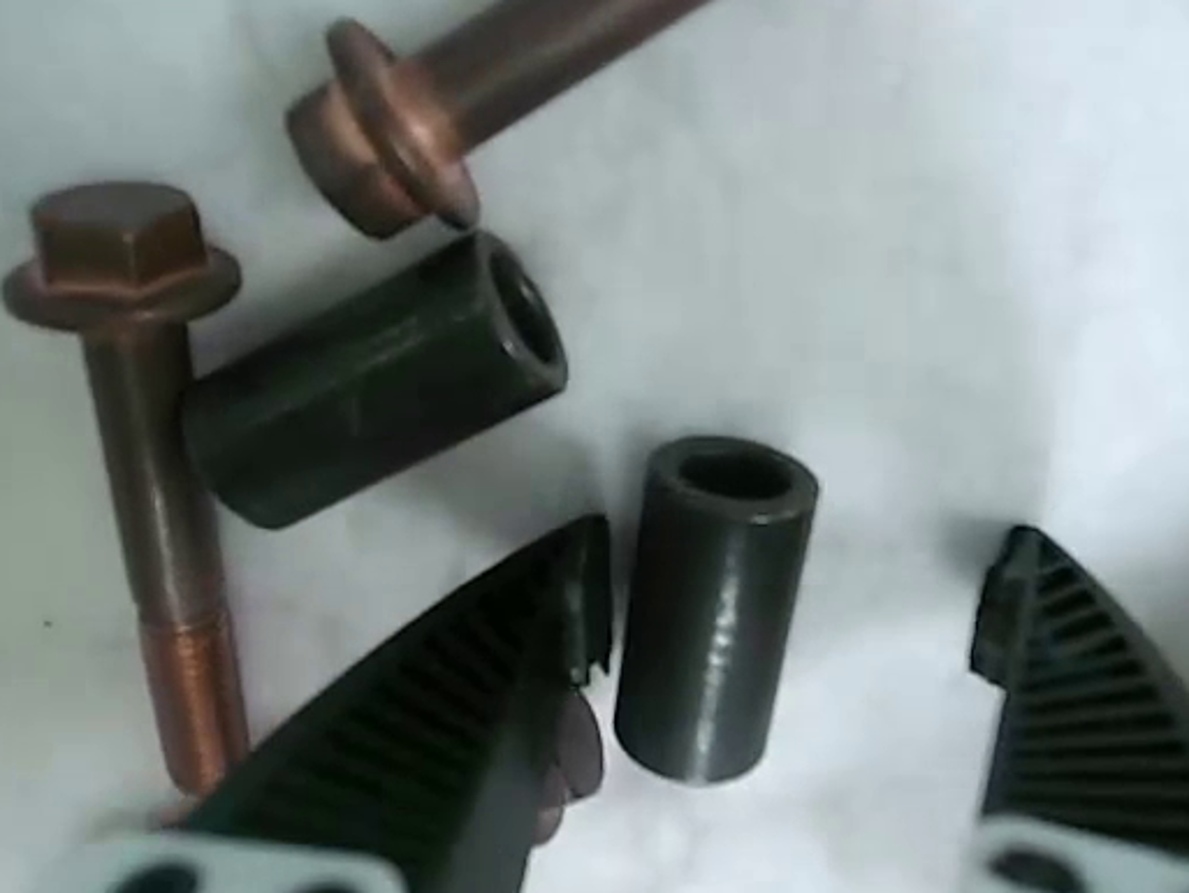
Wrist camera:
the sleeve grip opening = 1.7 centimetres
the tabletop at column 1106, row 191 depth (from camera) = 10.1 centimetres
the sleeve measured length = 3.6 centimetres
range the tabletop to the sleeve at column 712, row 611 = 5.6 centimetres
